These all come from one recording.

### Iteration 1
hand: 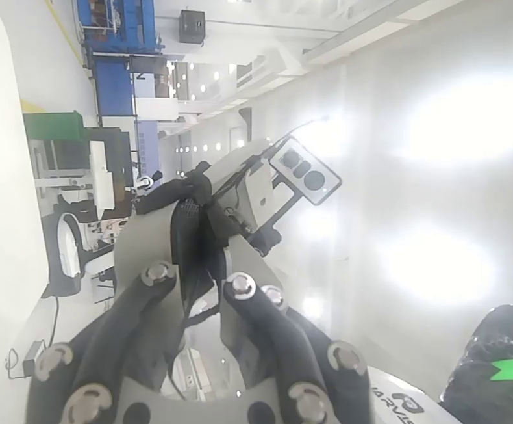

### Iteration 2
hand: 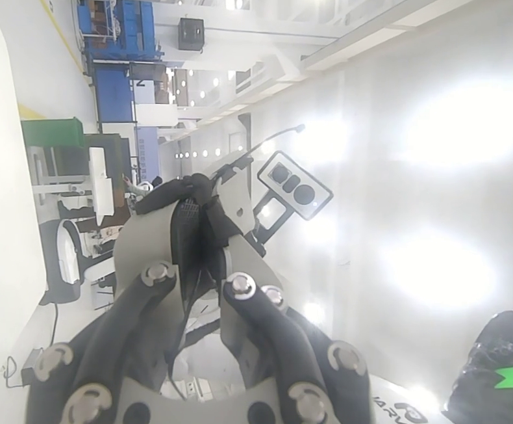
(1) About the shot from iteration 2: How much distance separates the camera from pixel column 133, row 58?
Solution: Close to 5.49m.

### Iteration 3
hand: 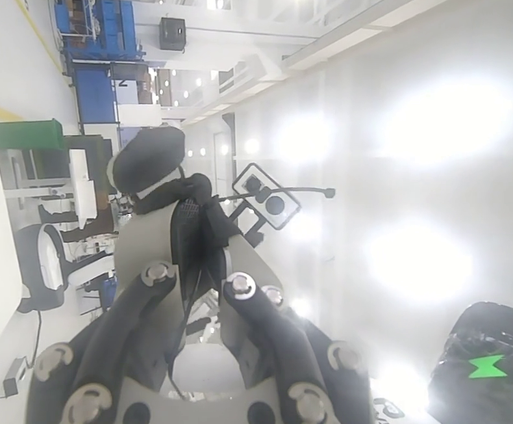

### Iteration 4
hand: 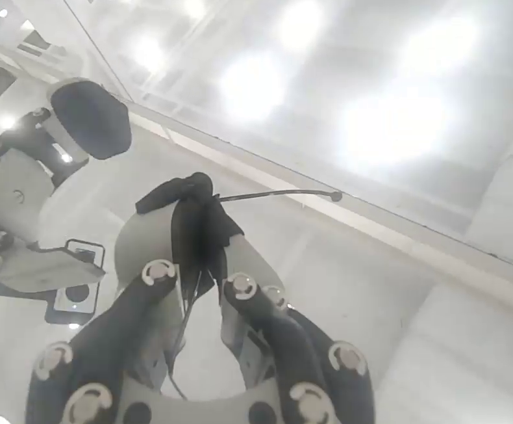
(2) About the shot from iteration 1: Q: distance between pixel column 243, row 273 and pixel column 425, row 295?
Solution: Close to 4.67m.
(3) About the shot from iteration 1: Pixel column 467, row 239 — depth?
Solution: It's about 3.74m away.
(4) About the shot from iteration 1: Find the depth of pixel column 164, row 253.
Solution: About 0.10m from the camera.
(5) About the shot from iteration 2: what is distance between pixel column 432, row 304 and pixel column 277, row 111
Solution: Approximately 4.53m.
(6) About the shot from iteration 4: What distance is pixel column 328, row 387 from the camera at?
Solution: Somewhere near 0.07m.
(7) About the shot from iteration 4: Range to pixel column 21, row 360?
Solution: Maybe 3.31m.
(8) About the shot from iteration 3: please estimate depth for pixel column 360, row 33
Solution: 4.32m from the camera.
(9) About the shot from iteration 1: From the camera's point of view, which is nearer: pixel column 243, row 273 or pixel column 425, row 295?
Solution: Should be pixel column 243, row 273.
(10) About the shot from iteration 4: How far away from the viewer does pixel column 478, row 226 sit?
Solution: Maybe 3.40m.
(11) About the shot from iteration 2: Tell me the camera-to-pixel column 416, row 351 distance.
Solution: Pixel column 416, row 351 sits about 4.23m away.
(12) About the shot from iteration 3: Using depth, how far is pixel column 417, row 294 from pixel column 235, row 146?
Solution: Somewhere around 5.01m.
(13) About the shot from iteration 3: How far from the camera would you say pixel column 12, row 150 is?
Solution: 2.23m, roughly.
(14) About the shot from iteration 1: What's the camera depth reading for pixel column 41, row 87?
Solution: Its depth is about 2.73m.
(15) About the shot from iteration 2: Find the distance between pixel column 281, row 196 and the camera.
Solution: Roughly 0.27m.
